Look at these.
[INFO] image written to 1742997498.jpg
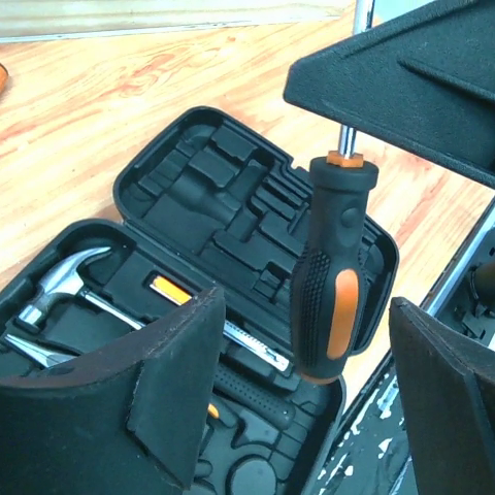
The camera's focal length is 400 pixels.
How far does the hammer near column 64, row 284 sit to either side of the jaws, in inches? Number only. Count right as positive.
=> -6.8
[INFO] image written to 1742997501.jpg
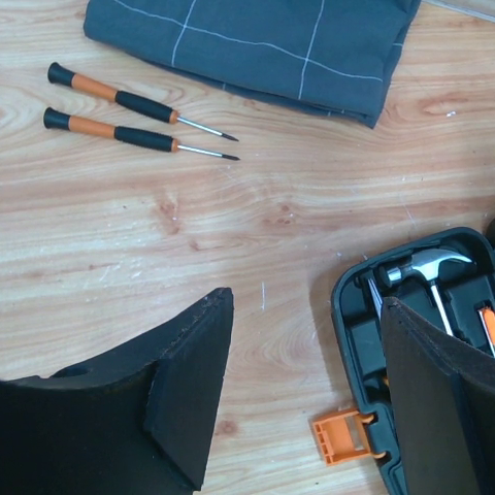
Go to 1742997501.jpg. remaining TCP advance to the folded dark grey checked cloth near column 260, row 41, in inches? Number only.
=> 9.4
